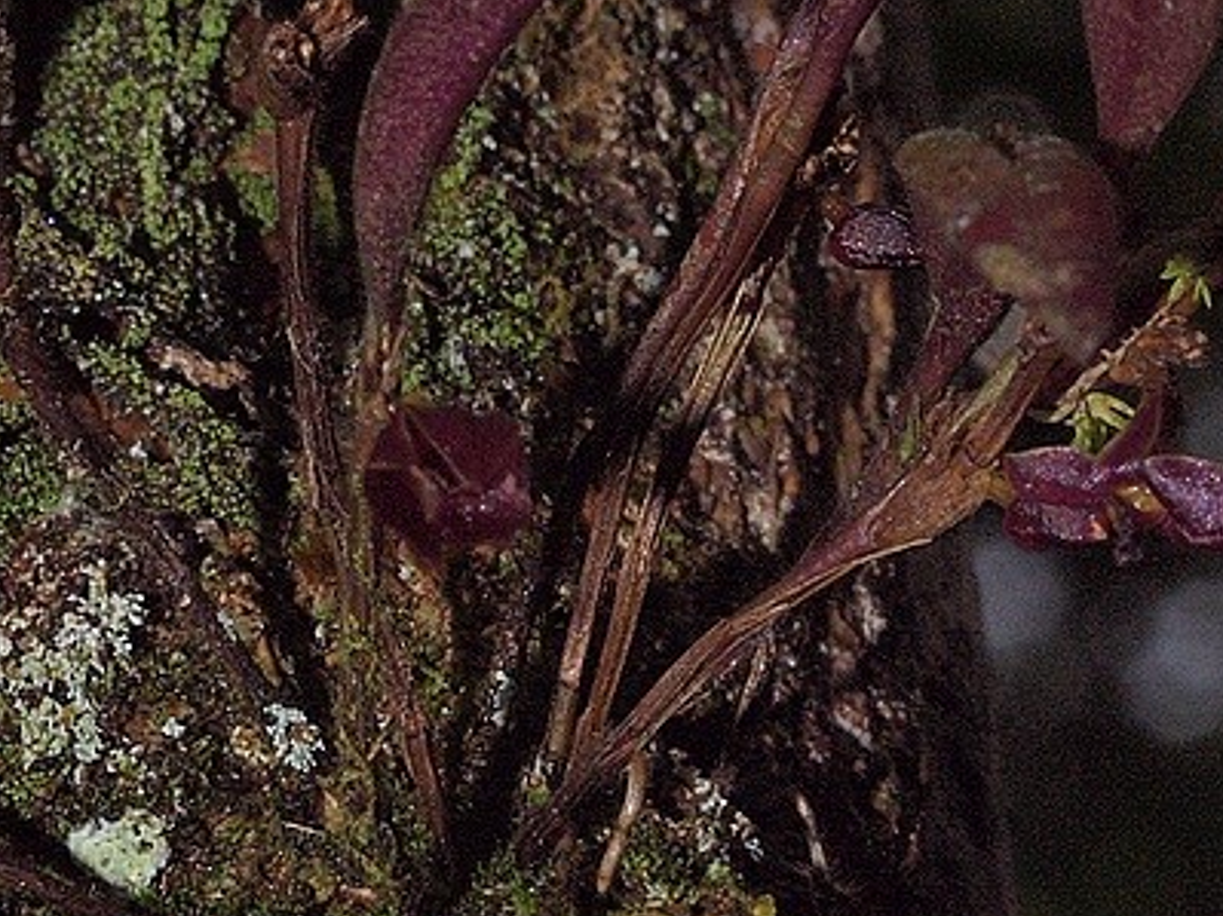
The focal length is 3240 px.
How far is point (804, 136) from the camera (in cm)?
14.8
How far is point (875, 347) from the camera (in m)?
0.193
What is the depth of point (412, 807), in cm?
15.2
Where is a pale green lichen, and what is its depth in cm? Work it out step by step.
Pixel: (65, 678)
Opposite edges: (50, 773), (84, 565)
Span in the image = √((84 − 50)² + (773 − 565)²) = 211 px
True span ≈ 1.0 cm
Distance from the camera = focal length × true span / span in the image = 3240 × 1.0 / 211 = 15.4 cm
